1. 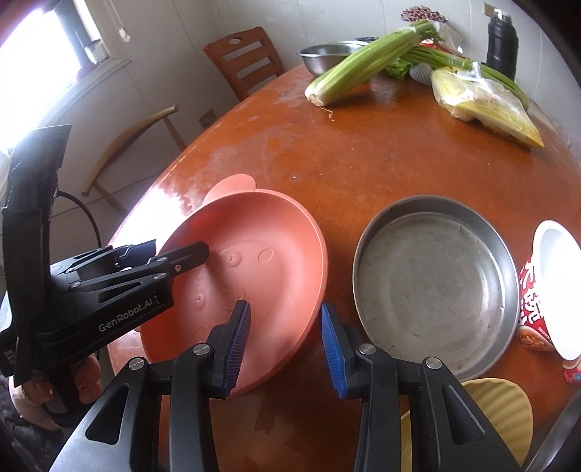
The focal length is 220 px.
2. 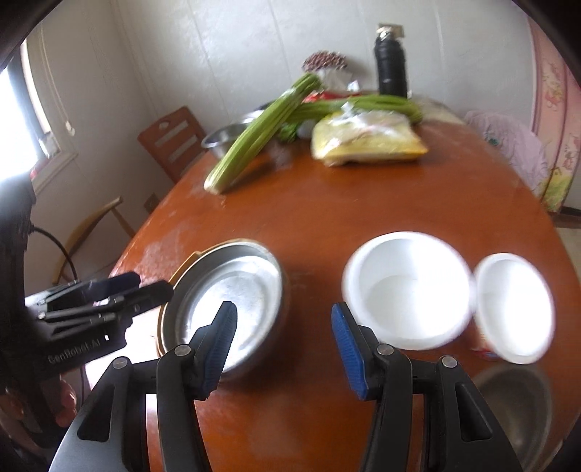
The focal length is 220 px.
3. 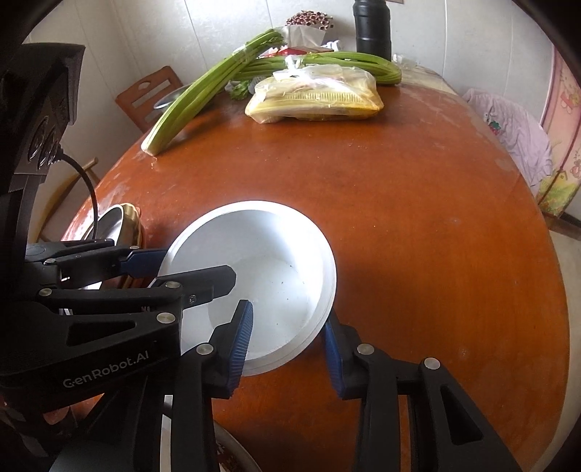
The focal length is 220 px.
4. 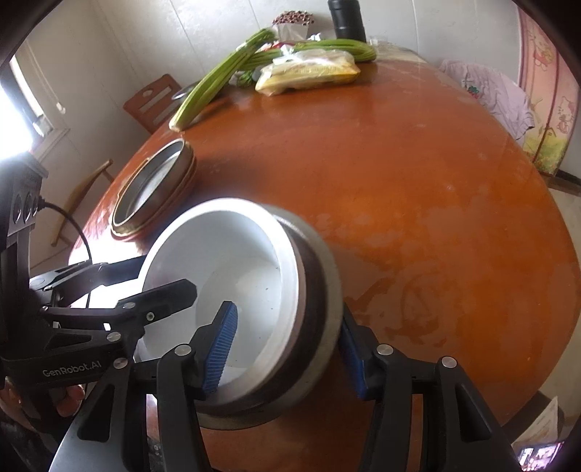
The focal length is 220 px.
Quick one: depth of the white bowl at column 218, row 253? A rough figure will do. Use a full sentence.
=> The camera is separated from the white bowl at column 218, row 253 by 0.14 m.
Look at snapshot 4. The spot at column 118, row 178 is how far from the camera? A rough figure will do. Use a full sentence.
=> The camera sees the spot at column 118, row 178 at a depth of 0.41 m.
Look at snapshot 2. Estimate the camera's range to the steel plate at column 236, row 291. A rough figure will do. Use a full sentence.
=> The distance from the camera to the steel plate at column 236, row 291 is 0.21 m.
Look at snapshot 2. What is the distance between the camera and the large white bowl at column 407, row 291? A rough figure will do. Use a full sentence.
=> The picture puts the large white bowl at column 407, row 291 at a depth of 0.19 m.
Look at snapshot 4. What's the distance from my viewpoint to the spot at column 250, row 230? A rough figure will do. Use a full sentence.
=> From the look of it, the spot at column 250, row 230 is 0.12 m from the camera.
